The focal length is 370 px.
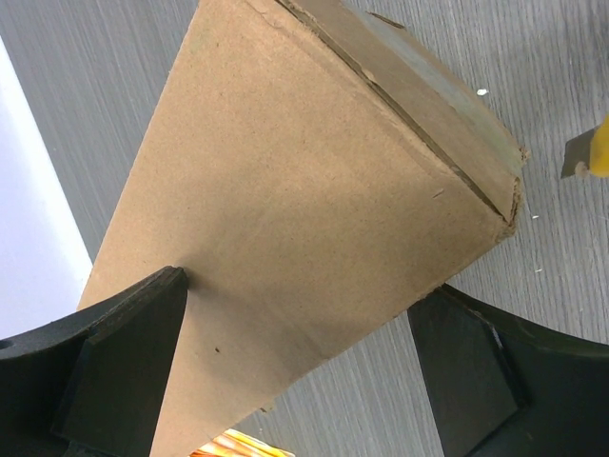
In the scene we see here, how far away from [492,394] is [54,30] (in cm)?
50.9

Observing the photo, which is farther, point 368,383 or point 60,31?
point 60,31

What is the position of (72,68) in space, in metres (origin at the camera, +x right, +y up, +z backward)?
(-0.253, 0.177, -0.402)

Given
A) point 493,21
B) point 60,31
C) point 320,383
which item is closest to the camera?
point 493,21

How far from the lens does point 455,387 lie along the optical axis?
104 mm

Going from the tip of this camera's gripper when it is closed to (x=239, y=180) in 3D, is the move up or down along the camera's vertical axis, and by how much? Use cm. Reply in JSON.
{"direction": "up", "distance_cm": 3.4}

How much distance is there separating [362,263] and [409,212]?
21mm

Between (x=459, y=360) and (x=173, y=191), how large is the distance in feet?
0.35

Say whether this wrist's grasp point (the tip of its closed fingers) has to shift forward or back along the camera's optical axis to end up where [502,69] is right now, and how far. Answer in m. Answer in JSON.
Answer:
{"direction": "forward", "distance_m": 0.057}

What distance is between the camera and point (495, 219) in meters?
0.09

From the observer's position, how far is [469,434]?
0.10m

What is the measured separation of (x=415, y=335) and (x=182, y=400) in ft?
0.37

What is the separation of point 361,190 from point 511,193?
4.1cm

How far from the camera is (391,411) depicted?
0.33 metres

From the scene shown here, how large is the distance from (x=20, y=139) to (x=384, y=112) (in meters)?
0.56

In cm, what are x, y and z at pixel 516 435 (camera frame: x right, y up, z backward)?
(4.3, -4.2, -7.6)

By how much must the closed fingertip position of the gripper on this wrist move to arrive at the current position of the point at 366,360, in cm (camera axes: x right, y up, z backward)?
(5.6, -9.4, -17.3)

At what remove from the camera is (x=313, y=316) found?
0.406 ft

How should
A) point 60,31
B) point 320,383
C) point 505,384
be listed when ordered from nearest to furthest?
point 505,384 < point 320,383 < point 60,31

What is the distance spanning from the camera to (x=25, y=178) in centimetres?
48.7

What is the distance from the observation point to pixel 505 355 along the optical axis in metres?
0.08

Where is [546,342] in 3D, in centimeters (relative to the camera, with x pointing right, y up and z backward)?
(5.0, -2.3, -7.6)

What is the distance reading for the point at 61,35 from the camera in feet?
1.29

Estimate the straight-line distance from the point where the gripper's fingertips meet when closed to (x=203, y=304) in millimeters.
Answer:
38

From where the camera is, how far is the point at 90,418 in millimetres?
81

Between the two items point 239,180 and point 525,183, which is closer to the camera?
point 239,180
